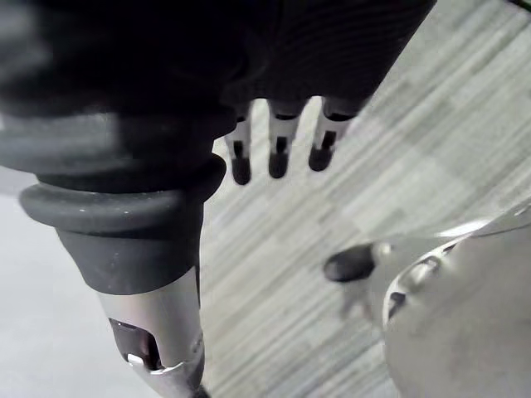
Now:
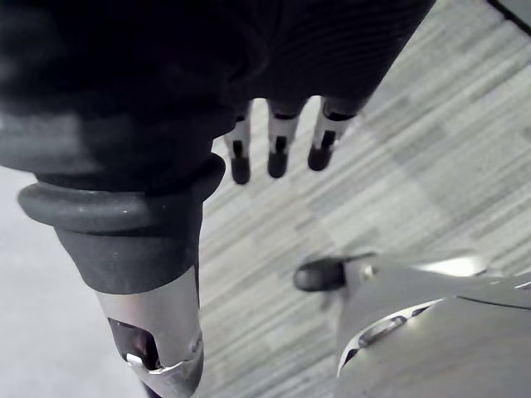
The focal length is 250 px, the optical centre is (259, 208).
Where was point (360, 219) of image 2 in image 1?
[382, 202]
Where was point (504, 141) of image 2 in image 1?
[512, 106]
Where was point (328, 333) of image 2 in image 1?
[368, 322]
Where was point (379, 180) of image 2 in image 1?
[395, 162]
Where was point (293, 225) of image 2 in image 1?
[315, 218]
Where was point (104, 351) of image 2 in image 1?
hidden
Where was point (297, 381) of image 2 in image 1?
[344, 375]
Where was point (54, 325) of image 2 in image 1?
[97, 344]
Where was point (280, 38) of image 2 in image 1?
on the gripper
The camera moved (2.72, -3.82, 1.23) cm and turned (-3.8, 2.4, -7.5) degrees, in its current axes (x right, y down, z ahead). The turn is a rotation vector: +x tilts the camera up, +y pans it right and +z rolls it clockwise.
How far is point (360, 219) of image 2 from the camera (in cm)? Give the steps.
In image 1: (382, 202)
Lens distortion: small
With the camera's turn undone = (382, 202) rotated by (3.8, -2.4, 7.5) degrees = (370, 201)
Shift in y = 201 - 219 = -18 px
Pixels from centre = 201 - 208 = -7 px
Depth = (focal length * move down - pixels from centre * move ahead) / shift = (250 * (-3.82) - (-7) * 1.23) / (-18) = (-955 - (-8.61)) / (-18) = -946.39 / (-18) = 52.6 cm
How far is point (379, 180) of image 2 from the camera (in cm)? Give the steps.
In image 1: (395, 162)
Lens distortion: small
With the camera's turn undone = (395, 162) rotated by (3.8, -2.4, 7.5) degrees = (389, 163)
Shift in y = 163 - 180 = -17 px
Pixels from centre = 163 - 208 = -45 px
Depth = (focal length * move down - pixels from centre * move ahead) / shift = (250 * (-3.82) - (-45) * 1.23) / (-17) = (-955 - (-55.35)) / (-17) = -899.65 / (-17) = 52.9 cm
